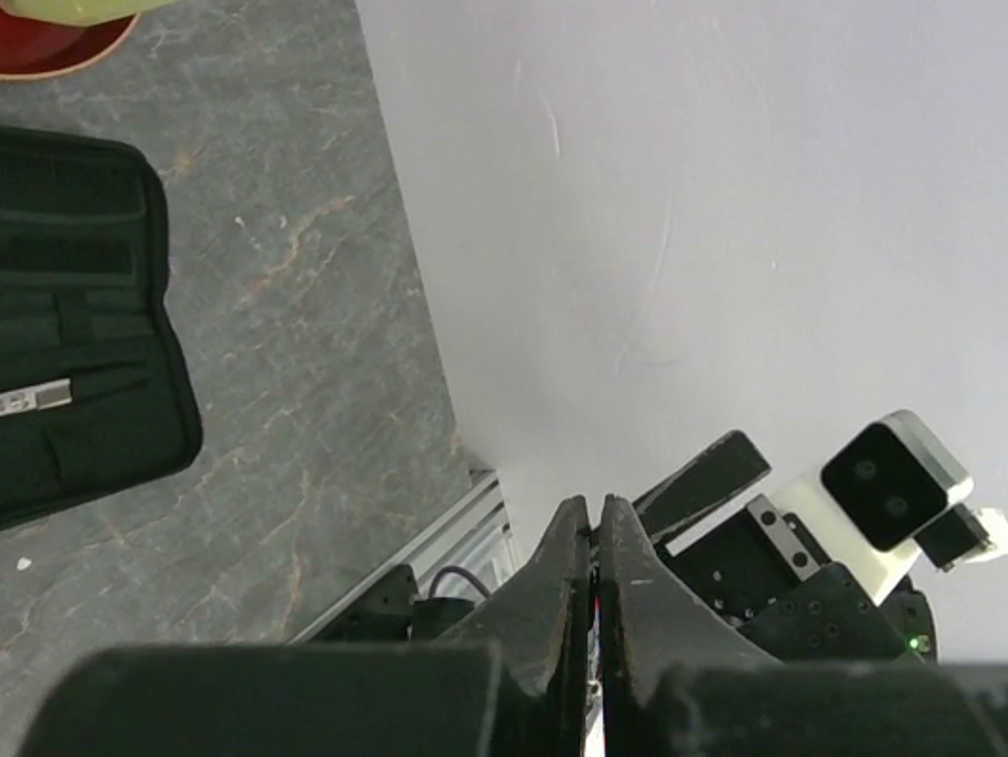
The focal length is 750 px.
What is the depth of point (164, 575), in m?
0.49
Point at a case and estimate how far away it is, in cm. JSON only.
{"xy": [92, 413], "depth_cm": 44.7}
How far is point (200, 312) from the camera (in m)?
0.54
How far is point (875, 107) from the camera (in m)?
0.66
